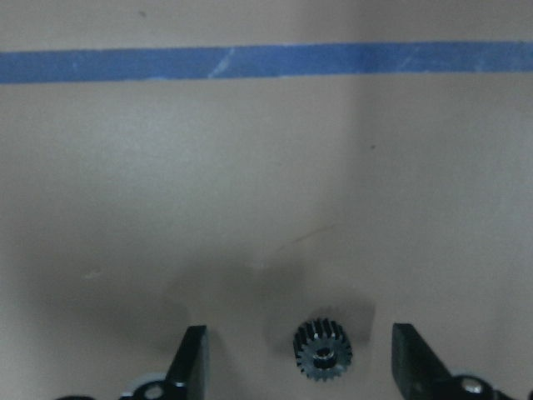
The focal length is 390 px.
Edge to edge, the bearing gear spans 2 cm.
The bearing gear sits 15 cm from the camera.
